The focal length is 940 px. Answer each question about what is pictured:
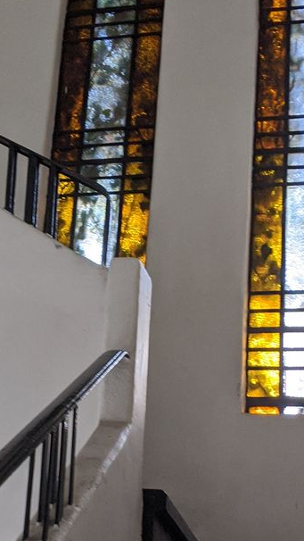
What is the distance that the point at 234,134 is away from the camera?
216 inches

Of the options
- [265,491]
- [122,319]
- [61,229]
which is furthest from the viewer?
[61,229]

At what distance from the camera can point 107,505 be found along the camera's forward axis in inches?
99.5

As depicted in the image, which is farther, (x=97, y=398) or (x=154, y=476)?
(x=154, y=476)

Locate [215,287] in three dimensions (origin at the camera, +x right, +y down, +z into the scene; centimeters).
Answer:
(34, 10, 513)

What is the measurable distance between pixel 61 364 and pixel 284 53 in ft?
9.60

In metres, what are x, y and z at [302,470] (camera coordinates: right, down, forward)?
(0.75, 1.00, 4.67)

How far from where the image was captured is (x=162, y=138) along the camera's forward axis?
556 cm

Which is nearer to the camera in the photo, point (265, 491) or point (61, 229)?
point (265, 491)

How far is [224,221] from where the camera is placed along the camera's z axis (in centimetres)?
527

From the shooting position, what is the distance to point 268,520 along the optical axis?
4617mm

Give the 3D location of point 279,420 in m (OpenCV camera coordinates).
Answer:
(0.65, 0.77, 4.78)

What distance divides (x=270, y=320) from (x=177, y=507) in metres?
1.12

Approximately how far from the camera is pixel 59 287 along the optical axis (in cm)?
374

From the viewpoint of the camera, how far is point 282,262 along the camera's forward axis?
17.1 ft

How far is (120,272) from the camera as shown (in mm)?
3454

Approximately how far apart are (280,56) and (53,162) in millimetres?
2248

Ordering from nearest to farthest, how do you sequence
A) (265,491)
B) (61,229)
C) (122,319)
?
(122,319) → (265,491) → (61,229)

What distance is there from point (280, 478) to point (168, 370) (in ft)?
2.70

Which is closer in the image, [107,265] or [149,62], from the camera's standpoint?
[107,265]

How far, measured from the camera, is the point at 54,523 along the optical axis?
6.97ft

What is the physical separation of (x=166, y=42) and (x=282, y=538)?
302 cm

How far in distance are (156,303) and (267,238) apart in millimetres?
713
